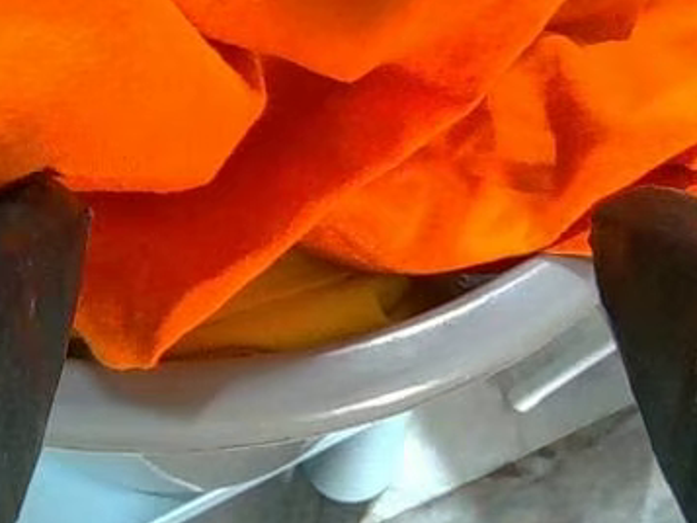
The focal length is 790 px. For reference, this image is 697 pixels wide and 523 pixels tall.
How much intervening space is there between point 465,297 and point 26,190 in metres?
0.089

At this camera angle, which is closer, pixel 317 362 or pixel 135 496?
pixel 317 362

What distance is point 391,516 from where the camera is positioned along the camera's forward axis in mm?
723

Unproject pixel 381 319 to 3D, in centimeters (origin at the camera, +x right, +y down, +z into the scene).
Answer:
(0.6, 1.1, 15.9)

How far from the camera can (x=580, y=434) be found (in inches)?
31.11

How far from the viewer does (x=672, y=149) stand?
6.09 inches

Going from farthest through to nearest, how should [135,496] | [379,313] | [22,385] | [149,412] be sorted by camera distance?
[135,496]
[379,313]
[149,412]
[22,385]

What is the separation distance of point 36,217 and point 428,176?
0.294ft

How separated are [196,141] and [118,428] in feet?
0.188

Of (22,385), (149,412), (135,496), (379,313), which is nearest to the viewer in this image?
(22,385)

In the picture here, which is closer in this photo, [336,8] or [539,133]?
[336,8]

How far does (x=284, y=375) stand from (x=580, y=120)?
77mm

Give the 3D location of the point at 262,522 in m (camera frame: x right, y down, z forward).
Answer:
(-0.076, 0.224, 0.702)

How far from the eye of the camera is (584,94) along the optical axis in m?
0.162

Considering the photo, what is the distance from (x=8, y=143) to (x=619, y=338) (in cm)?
7.8

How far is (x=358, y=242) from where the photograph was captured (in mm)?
147

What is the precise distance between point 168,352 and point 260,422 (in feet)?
0.067

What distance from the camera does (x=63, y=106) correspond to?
86 mm

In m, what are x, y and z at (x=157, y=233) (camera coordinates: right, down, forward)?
(-0.032, -0.005, 0.130)

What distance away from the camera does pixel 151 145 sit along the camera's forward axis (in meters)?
0.096

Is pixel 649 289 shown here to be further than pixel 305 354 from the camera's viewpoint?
No

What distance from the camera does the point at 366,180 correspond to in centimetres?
13.2

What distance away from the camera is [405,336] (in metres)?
0.146
